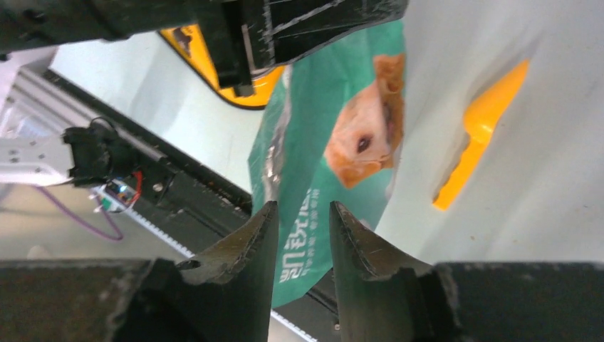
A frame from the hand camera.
depth from camera for the point at (485, 120)
In mm, please.
410 mm
Distance of the point at (543, 81) from the lens? In mm, please.
439 mm
Say whether the point at (362, 65) is located less than 400 mm from the camera that shot this. Return a boolean.
true
How far off is the point at (335, 204) from the point at (543, 81)? In mm, please.
467 mm
Need depth of the point at (335, 204) from the camera. In mm, please.
146 mm
Give me the range from the camera to the point at (141, 139). In mm, please.
573 mm
Can you see whether the point at (176, 207) or the point at (536, 306) is farther from the camera?
the point at (176, 207)
What is the Euclidean distance between the point at (176, 207) and the point at (362, 65)? In mm, please.
473 mm
